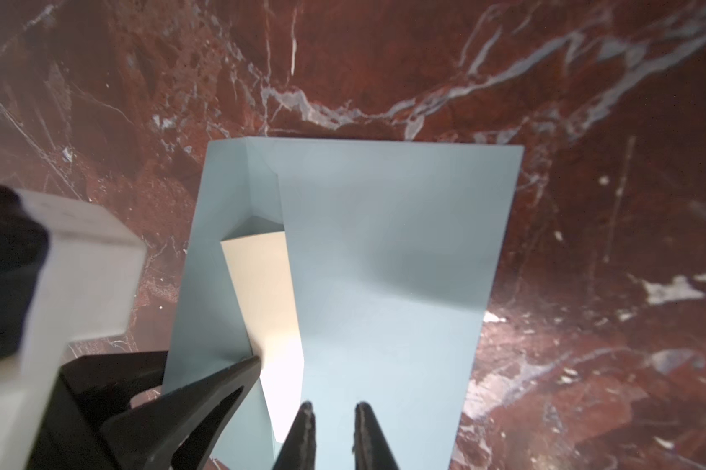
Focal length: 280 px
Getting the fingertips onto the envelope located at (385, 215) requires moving 2.1 cm to the right, 4.8 cm up and 4.9 cm forward.
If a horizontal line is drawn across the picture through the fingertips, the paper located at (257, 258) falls above it.
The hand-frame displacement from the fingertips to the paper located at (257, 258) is 4.0 cm to the left, 2.1 cm up and 6.5 cm forward.
